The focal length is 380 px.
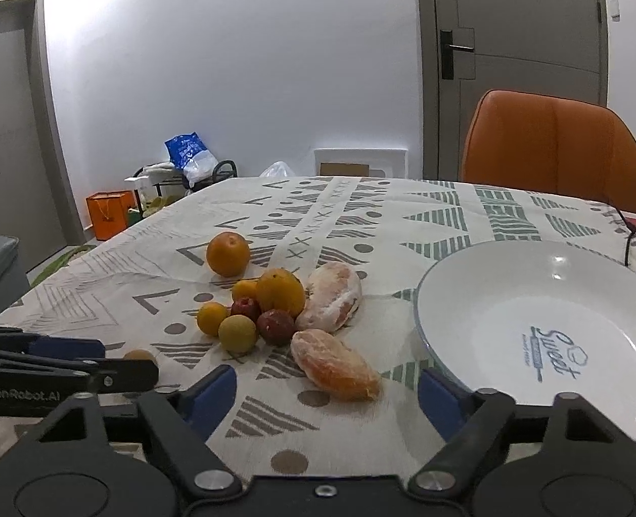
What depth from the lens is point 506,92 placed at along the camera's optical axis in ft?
2.32

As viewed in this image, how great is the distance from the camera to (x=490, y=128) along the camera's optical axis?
68.5cm

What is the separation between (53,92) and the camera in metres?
1.97

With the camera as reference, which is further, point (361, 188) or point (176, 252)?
point (361, 188)

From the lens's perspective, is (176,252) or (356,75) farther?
(356,75)

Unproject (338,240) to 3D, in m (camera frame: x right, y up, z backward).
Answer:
(0.021, 0.018, -0.378)

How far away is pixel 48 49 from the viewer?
1.80 meters

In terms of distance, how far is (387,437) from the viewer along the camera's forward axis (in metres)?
0.18

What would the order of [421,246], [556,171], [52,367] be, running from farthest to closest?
[556,171] > [421,246] > [52,367]

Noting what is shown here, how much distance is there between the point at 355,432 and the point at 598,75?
1.86 m

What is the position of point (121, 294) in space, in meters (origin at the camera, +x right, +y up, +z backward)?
(-0.191, -0.033, -0.330)

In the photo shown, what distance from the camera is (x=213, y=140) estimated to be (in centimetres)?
198.9

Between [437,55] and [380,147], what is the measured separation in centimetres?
52.8

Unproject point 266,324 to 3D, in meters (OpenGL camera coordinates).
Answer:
(-0.034, -0.043, -0.247)

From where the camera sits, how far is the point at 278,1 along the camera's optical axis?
1539 mm

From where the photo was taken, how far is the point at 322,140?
181.3 centimetres

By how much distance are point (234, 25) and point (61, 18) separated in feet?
4.83

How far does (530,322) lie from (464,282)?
5.9 cm

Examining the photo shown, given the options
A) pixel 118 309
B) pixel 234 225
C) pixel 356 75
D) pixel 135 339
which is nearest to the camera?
pixel 135 339

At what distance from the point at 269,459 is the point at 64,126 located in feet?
9.39

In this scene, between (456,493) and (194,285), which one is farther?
(194,285)

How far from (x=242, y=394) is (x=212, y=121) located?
2.00 meters

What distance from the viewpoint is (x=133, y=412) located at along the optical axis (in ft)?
0.26
